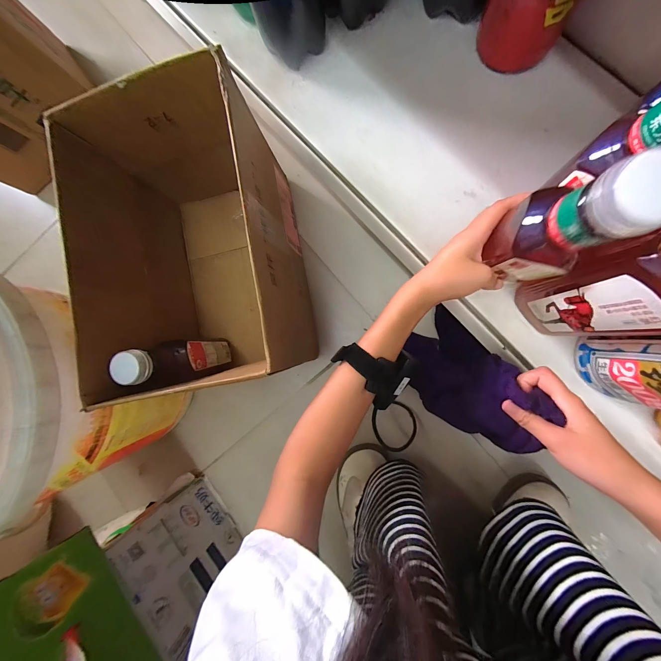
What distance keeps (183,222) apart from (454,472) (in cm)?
65.2

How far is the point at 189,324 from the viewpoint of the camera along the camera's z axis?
519mm

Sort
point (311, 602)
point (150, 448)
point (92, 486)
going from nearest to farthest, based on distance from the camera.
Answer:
1. point (311, 602)
2. point (150, 448)
3. point (92, 486)

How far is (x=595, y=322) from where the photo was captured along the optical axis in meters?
0.242

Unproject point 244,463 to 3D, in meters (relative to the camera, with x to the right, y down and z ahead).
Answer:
(-0.158, 0.243, 0.520)

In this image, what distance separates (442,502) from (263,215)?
0.512 meters

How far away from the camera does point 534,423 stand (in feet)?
0.876

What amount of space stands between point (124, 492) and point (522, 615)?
0.642 metres

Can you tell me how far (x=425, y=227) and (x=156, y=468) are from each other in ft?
2.150

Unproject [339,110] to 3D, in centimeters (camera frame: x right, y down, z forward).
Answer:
(1.2, -29.8, 38.3)

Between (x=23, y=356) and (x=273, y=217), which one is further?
(x=273, y=217)

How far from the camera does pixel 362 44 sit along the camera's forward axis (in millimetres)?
381

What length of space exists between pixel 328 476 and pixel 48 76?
752 millimetres

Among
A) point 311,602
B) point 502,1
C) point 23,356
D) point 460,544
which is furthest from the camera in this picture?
point 460,544

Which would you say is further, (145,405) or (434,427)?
(434,427)

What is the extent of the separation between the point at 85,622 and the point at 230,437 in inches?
10.54

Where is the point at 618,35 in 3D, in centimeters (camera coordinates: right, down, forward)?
(31.6, -32.3, 31.0)

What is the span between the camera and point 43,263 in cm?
67.1

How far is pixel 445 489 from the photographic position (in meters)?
0.465

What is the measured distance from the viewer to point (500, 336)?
0.345m

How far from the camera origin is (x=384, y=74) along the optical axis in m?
0.378

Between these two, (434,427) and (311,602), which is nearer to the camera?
(311,602)

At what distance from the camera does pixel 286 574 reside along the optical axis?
0.158 meters
